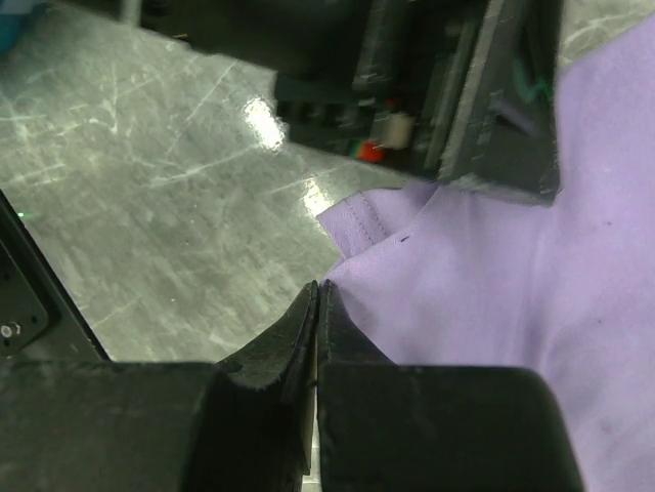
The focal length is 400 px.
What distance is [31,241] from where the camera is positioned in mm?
315

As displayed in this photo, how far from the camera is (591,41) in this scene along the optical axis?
19.6 centimetres

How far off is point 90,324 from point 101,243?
67mm

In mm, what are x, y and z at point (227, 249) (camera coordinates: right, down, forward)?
(-72, 4, 268)

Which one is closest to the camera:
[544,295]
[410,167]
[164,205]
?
[410,167]

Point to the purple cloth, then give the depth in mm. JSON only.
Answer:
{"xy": [532, 309], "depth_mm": 199}

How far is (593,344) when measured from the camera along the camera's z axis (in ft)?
0.649

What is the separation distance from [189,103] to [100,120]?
0.073 m

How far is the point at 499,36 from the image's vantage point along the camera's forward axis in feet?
0.335

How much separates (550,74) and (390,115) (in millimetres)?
63

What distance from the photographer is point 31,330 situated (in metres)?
0.315

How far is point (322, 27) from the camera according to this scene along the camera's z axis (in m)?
0.111

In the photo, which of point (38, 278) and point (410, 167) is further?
point (38, 278)

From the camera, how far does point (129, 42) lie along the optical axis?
0.264 metres

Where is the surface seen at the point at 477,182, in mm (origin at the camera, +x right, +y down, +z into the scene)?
(42, -18, 119)

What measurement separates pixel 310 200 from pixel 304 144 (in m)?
0.096

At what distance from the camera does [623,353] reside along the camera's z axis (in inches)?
7.74

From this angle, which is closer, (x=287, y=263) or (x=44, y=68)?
(x=287, y=263)
